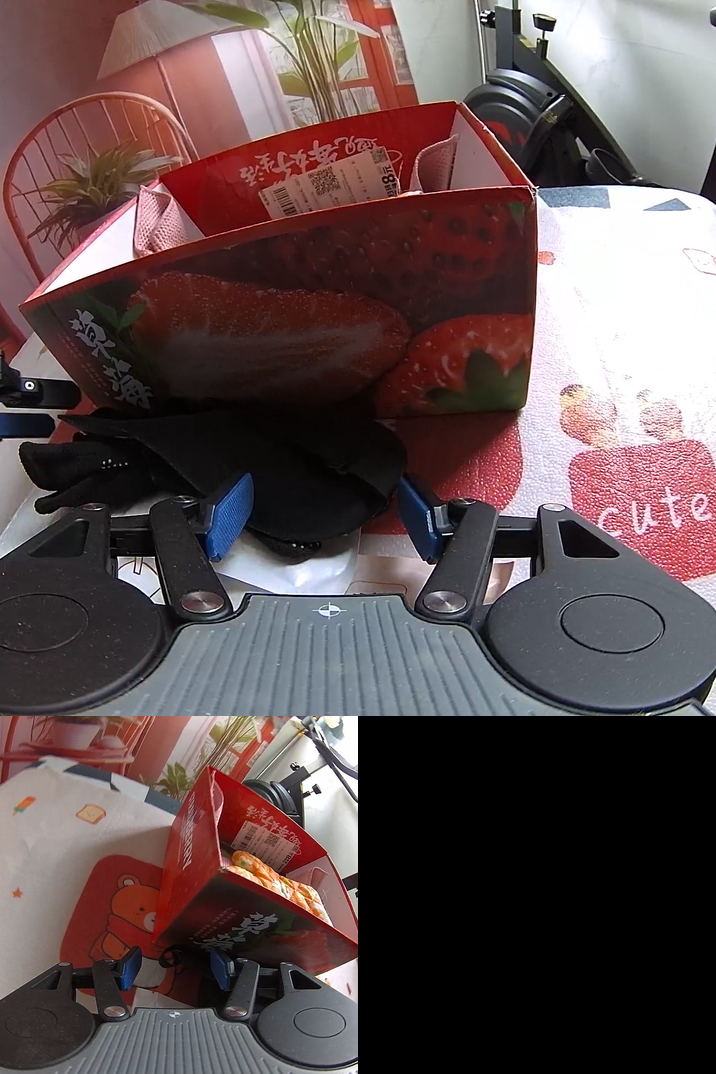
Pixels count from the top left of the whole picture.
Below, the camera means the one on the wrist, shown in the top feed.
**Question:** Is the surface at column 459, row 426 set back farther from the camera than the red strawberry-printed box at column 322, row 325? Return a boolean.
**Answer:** true

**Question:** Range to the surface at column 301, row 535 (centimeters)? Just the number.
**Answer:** 17.9

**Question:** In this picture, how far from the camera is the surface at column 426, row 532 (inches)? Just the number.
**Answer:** 3.7

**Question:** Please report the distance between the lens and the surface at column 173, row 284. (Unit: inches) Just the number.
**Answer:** 7.2

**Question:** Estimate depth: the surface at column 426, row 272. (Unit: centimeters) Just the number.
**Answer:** 16.6

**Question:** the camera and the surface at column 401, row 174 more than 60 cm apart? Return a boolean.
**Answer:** false

